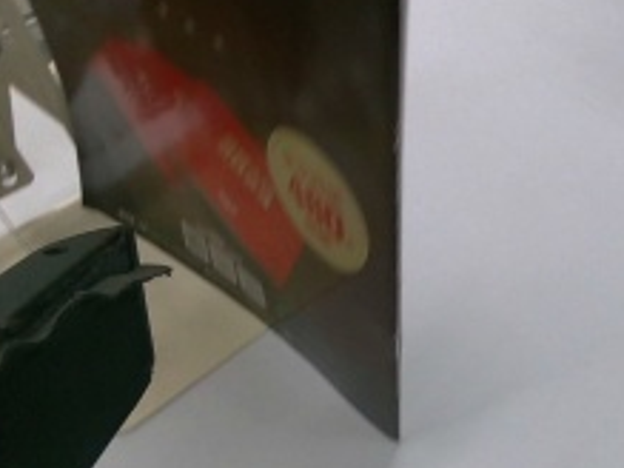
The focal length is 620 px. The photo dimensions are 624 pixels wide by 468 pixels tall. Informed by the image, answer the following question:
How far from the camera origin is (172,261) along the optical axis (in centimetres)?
32.2

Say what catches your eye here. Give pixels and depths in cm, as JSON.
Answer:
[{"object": "book", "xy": [249, 129], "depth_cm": 17.8}]

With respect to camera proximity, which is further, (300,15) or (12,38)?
(12,38)

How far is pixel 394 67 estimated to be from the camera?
0.11 metres

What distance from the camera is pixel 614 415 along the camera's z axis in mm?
239

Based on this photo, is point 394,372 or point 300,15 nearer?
point 300,15

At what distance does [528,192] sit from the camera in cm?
32.2

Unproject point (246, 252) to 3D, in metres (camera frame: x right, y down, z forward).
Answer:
(-0.024, 0.007, 0.242)

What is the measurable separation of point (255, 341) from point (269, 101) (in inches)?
5.87

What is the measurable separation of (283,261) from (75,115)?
13.6 cm

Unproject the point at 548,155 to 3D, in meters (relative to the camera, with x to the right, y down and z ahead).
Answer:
(0.135, -0.045, 0.338)

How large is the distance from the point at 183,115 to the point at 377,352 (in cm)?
9.9

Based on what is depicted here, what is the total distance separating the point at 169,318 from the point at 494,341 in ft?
0.49

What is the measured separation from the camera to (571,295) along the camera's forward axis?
27.8 cm

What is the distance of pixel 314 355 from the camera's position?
0.848 feet

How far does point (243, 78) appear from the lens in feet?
0.54

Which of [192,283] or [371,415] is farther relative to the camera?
[192,283]

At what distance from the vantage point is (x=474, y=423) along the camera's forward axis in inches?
9.69
